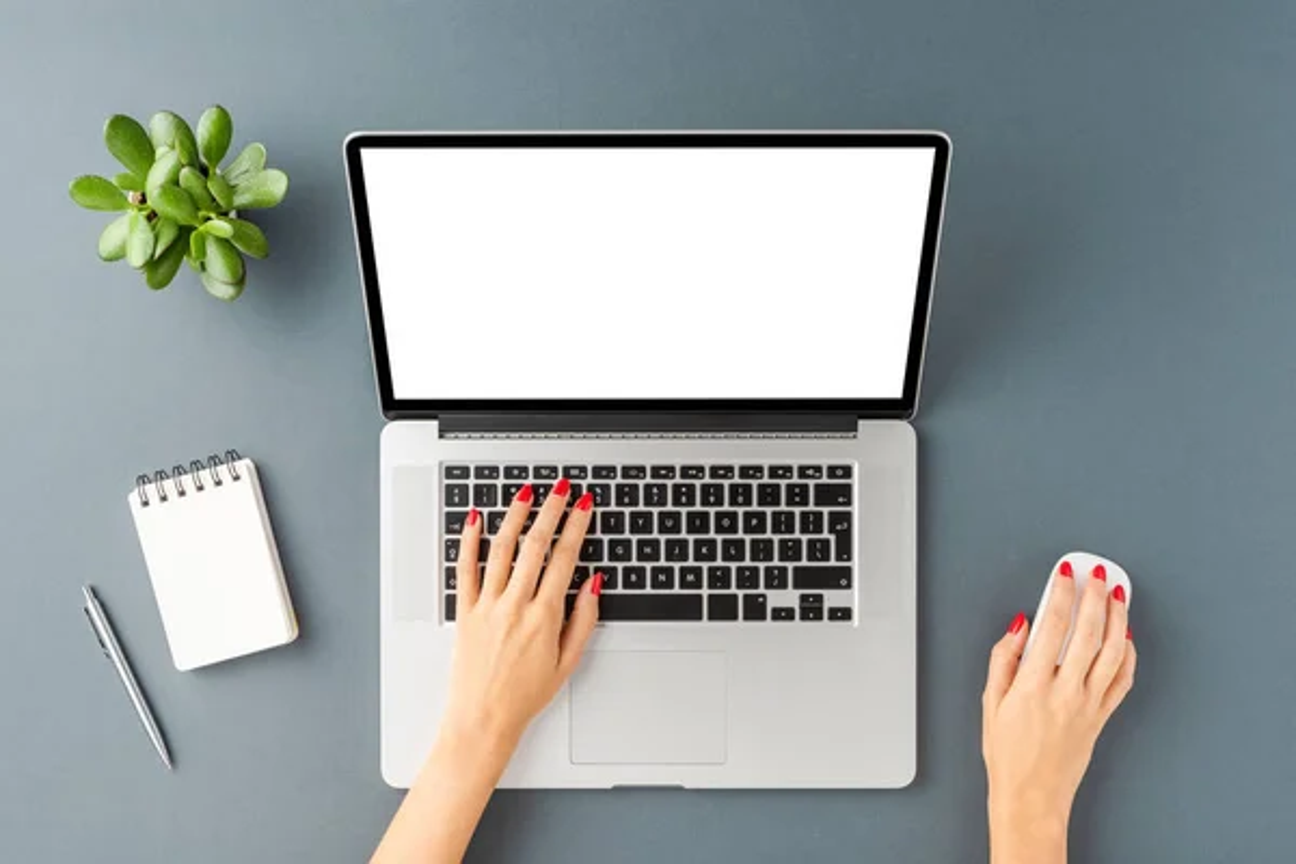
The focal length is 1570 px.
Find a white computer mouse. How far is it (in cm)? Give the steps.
Location: (1081, 579)
Edges: (1022, 653), (1111, 560)
Span in pixels = √((1111 − 1022)² + (653 − 560)²) = 129 px
Physical span ≈ 8.5 cm
Distance = focal length × physical span / span in pixels = 1570 × 8.5 / 129 = 103.4 cm
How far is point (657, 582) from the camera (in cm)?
102.6
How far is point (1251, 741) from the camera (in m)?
1.05
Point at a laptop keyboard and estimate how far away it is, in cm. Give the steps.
Location: (687, 536)
Edges: (446, 515), (852, 554)
Span in pixels = √((852 − 446)² + (554 − 515)²) = 408 px
Physical span ≈ 26.7 cm
Distance = focal length × physical span / span in pixels = 1570 × 26.7 / 408 = 102.7 cm
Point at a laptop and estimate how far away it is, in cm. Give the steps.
Location: (670, 430)
Edges: (579, 132), (761, 787)
Span in pixels = √((761 − 579)² + (787 − 132)²) = 680 px
Physical span ≈ 44.0 cm
Distance = focal length × physical span / span in pixels = 1570 × 44.0 / 680 = 101.6 cm
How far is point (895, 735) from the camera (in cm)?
102.9
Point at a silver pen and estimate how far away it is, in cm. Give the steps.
Location: (124, 670)
Edges: (83, 586), (169, 770)
Span in pixels = √((169 − 83)² + (770 − 586)²) = 203 px
Physical span ≈ 13.5 cm
Distance = focal length × physical span / span in pixels = 1570 × 13.5 / 203 = 104.4 cm
